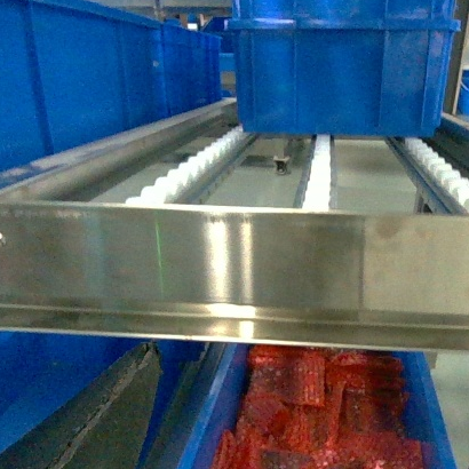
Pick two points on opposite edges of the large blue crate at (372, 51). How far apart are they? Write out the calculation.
Actual size ≈ 31.9 cm
Edge pixels: (237, 51), (448, 51)
Apparent size = 448 − 237 = 211 px
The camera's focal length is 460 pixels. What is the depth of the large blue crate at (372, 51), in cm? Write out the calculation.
Depth = focal length × actual size ÷ apparent size = 460 × 31.9 ÷ 211 = 69.5 cm
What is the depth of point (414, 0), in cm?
66.0
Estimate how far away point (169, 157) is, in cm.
71.8
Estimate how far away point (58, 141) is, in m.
0.487
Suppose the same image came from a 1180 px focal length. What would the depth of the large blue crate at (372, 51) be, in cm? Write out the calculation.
Depth = focal length × actual size ÷ apparent size = 1180 × 31.9 ÷ 211 = 178.4 cm
